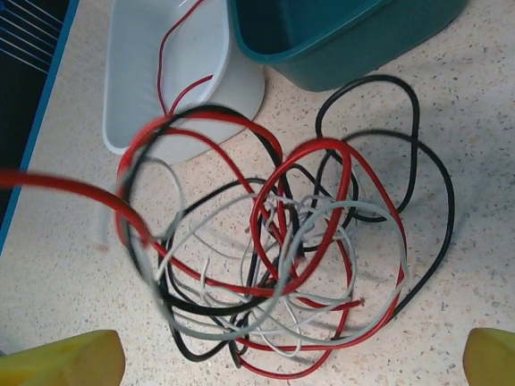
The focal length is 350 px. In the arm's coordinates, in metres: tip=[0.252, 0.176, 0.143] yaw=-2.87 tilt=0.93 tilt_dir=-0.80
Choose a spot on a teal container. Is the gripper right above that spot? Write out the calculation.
Teal container: at (358, 32)
Spot straight below the gripper: (418, 339)
Error right in the picture ≈ 0.001 m
Error up in the picture ≈ 0.173 m
Picture right, in the arm's axes = (cos(yaw), sin(yaw)) = (cos(-2.87), sin(-2.87)) = (-0.963, -0.268)
Picture up, in the arm's axes = (-sin(yaw), cos(yaw)) = (0.268, -0.963)
Move = error right · picture right + error up · picture up = 0.001 · (-0.963, -0.268) + 0.173 · (0.268, -0.963) = (0.045, -0.167) m
Goal = tip + move = (0.252, 0.176) + (0.045, -0.167) = (0.297, 0.009) m
Length of the move = √(0.045² + (-0.167)²) = 0.173 m
Lined up (within 0.02 m)? 0.173 ≥ 0.02, so no
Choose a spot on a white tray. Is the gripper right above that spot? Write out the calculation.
White tray: at (147, 72)
Spot straight below the gripper: (418, 339)
Error right in the picture ≈ -0.252 m
Error up in the picture ≈ 0.286 m
Picture right, in the arm's axes = (cos(yaw), sin(yaw)) = (cos(-2.87), sin(-2.87)) = (-0.963, -0.268)
Picture up, in the arm's axes = (-sin(yaw), cos(yaw)) = (0.268, -0.963)
Move = error right · picture right + error up · picture up = -0.252 · (-0.963, -0.268) + 0.286 · (0.268, -0.963) = (0.319, -0.208) m
Goal = tip + move = (0.252, 0.176) + (0.319, -0.208) = (0.571, -0.032) m
Length of the move = √(0.319² + (-0.208)²) = 0.381 m
Lined up (within 0.02 m)? 0.381 ≥ 0.02, so no
